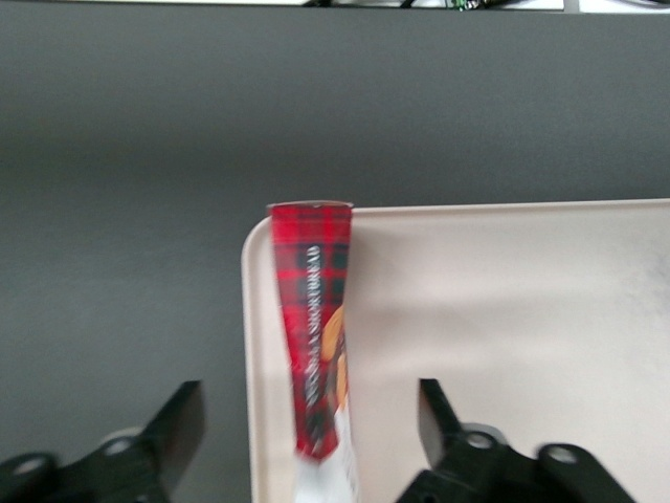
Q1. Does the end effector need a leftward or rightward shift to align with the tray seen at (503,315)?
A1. Right.

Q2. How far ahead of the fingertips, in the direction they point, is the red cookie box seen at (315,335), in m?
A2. Roughly 0.022 meters.

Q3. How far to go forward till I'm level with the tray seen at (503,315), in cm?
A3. Roughly 14.2 centimeters.

